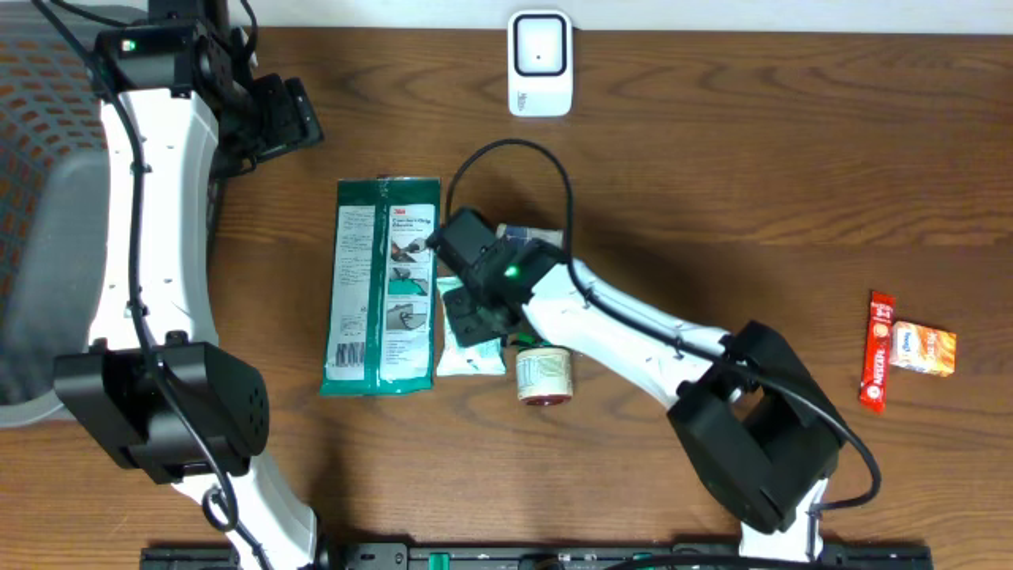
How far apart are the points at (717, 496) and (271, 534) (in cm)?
36.4
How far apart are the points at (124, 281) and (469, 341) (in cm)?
40.2
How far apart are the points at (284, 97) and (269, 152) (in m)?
0.053
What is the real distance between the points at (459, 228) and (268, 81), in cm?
22.6
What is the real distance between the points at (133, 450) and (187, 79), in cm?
25.2
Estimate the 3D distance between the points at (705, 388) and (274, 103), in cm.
46.8
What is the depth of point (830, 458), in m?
0.505
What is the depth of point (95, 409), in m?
0.441
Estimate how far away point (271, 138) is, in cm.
67.7
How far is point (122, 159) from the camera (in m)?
0.476
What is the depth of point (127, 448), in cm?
48.1
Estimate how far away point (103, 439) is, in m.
0.464
